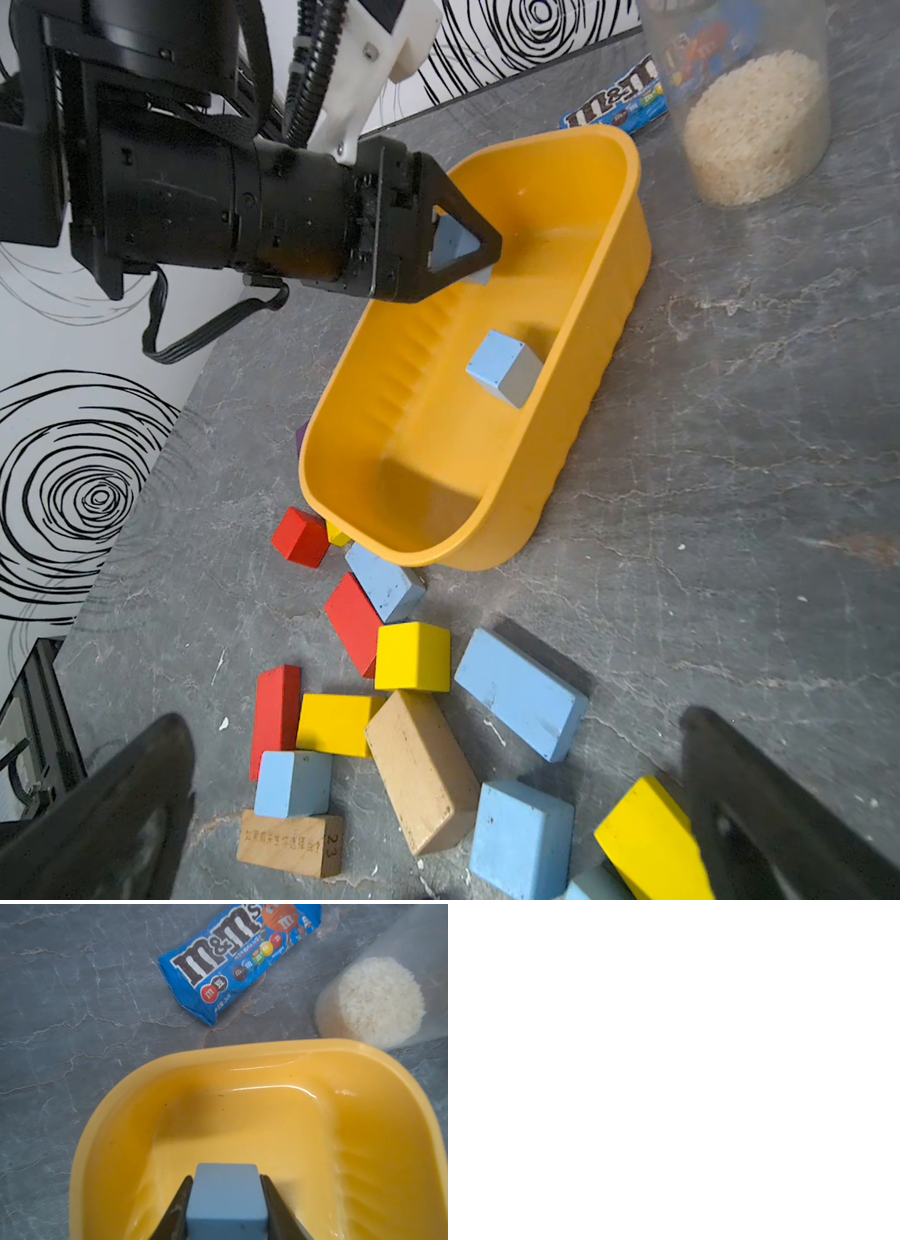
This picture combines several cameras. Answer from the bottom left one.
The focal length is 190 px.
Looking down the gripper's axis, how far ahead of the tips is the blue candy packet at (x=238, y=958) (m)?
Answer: 0.104m.
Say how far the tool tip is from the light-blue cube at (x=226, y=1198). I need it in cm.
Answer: 2.2cm.
